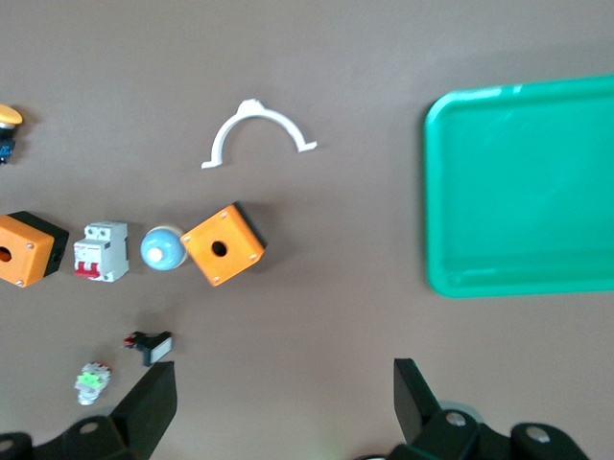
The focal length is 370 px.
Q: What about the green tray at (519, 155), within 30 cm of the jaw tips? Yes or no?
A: No.
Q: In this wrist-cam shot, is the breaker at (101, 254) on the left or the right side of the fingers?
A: left
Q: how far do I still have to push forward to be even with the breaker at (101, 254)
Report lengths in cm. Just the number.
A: 31.9
